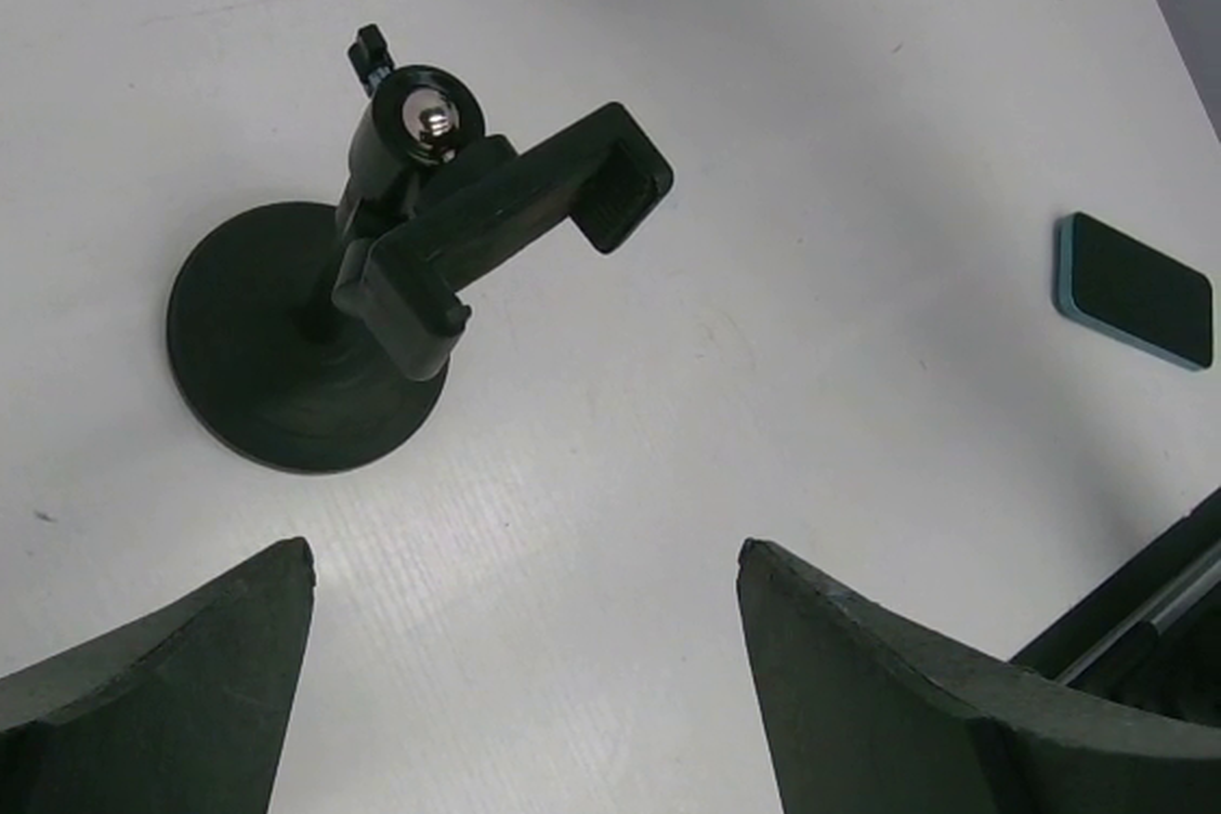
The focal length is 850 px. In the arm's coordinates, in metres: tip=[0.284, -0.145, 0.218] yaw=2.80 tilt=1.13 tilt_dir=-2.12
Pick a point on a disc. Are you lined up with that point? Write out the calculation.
Disc: pixel (304, 399)
Going straight down, the gripper lands at: (326, 600)
Offset right in the image ≈ -0.014 m
Offset up in the image ≈ 0.077 m
Image right, in the arm's axes = (cos(yaw), sin(yaw)) = (cos(2.80), sin(2.80)) = (-0.942, 0.335)
Image up, in the arm's axes = (-sin(yaw), cos(yaw)) = (-0.335, -0.942)
Move = offset right × image right + offset up × image up = -0.014 × (-0.942, 0.335) + 0.077 × (-0.335, -0.942) = (-0.013, -0.077) m
Target = tip + move = (0.284, -0.145) + (-0.013, -0.077) = (0.271, -0.222) m
Distance to move = √((-0.013)² + (-0.077)²) = 0.078 m
Lined up (within 0.02 m)? 0.078 ≥ 0.02, so no
